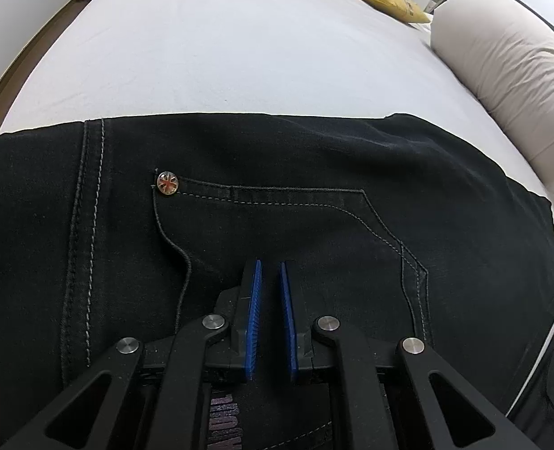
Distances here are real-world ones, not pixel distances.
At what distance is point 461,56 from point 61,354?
0.96 metres

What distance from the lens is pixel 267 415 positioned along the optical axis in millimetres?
91

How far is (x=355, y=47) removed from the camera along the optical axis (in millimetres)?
336

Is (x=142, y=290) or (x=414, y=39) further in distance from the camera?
(x=414, y=39)

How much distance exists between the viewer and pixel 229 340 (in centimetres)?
7.6

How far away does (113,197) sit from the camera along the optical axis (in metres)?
0.10

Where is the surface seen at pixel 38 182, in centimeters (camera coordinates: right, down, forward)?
(-10.7, -1.7, 8.8)

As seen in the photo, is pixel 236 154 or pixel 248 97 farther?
pixel 248 97

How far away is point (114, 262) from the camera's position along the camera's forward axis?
0.10m

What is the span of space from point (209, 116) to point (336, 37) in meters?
0.32

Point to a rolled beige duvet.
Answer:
(515, 76)

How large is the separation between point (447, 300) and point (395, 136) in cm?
13.3

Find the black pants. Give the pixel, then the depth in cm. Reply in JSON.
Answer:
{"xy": [322, 201], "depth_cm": 14.5}

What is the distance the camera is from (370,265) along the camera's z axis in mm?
141

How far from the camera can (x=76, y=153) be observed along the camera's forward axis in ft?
0.34

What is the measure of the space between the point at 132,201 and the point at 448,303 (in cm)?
18.9

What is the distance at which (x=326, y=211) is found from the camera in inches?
5.65

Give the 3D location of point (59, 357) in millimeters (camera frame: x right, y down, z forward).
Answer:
(-78, 50, 68)

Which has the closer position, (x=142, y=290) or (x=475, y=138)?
(x=142, y=290)
